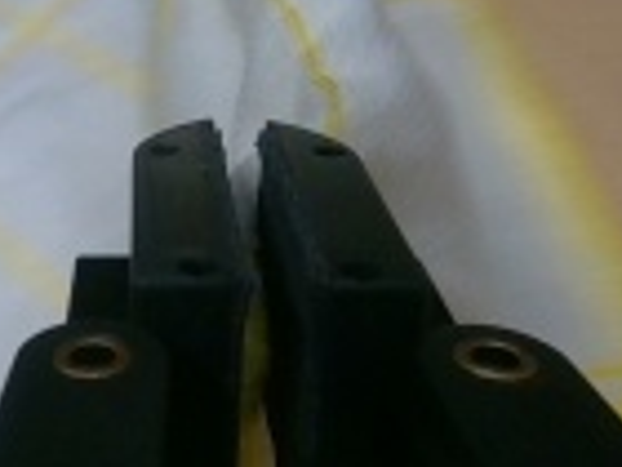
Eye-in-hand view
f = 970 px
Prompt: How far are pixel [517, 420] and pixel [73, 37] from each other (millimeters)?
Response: Close to 159 millimeters.

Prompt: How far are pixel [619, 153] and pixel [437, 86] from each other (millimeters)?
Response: Close to 36 millimeters.

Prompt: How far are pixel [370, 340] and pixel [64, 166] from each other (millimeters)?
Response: Close to 125 millimeters.

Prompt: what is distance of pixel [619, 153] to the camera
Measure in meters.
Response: Roughly 0.192 meters from the viewpoint.

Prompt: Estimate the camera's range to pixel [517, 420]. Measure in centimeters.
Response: Close to 6.8 centimeters.

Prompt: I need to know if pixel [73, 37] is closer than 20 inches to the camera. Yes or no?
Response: yes

